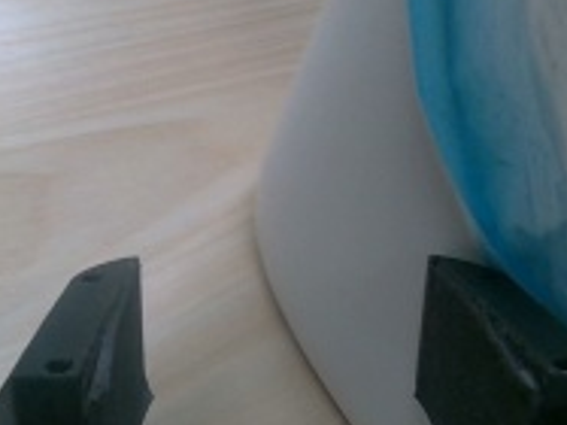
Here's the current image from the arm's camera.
Looking at this photo, what's the depth of point [150, 220]? No need to be exact.
17 cm

How far back from the lens is point [347, 371]? No need to be exact.
15 cm

Now find how far point [238, 299] is from point [347, 371]. No need to be exact.
4 cm

How far does point [332, 244] lie from the point of view of this shot? No need to be exact.
14 cm

Measured from the camera, is point [195, 320] farther than point [459, 265]? Reply YES or NO.
YES

